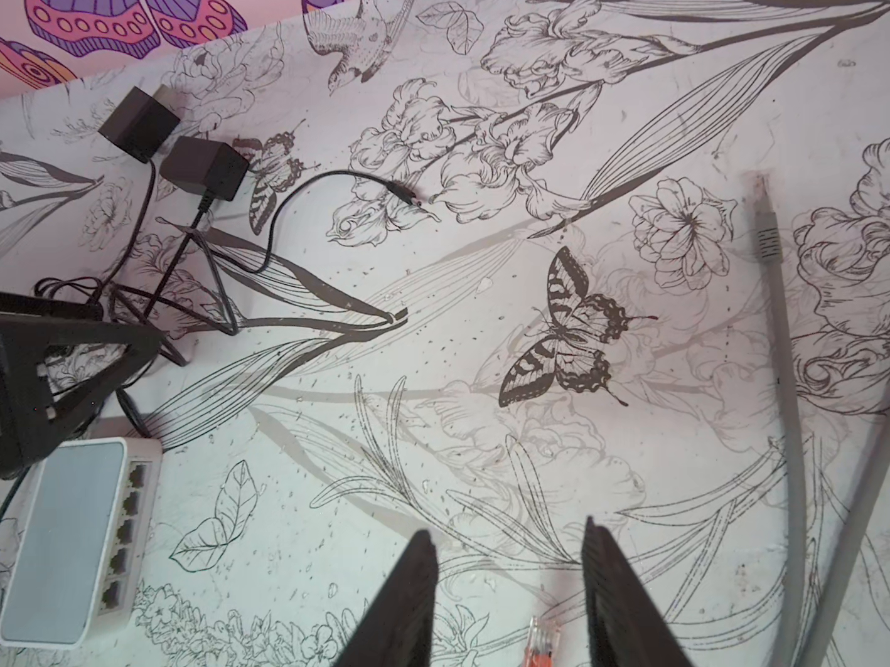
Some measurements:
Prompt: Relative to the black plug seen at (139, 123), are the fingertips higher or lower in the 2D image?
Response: Lower

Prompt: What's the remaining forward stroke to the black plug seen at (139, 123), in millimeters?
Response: Approximately 321 millimeters

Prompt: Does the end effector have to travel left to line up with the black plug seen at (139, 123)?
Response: Yes

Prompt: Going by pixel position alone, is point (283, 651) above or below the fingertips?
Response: Below

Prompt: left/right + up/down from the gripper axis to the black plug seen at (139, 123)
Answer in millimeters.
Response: 300 millimeters left / 59 millimeters up

